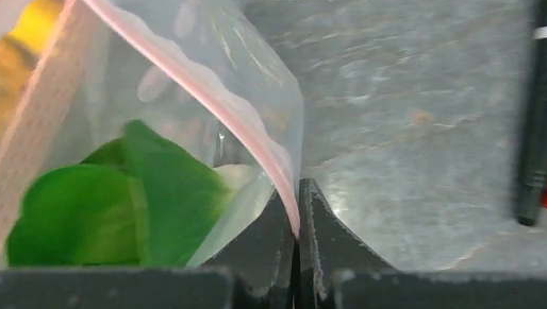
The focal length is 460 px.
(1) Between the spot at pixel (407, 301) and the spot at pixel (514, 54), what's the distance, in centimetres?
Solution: about 44.6 centimetres
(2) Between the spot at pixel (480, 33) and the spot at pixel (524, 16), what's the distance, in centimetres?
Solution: about 4.5 centimetres
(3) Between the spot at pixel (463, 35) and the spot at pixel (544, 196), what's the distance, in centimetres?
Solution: about 16.2 centimetres
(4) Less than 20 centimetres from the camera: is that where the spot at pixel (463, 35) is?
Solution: nope
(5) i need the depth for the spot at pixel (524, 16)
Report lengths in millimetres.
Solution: about 408 millimetres
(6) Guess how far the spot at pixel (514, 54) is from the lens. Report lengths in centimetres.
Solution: about 40.9 centimetres
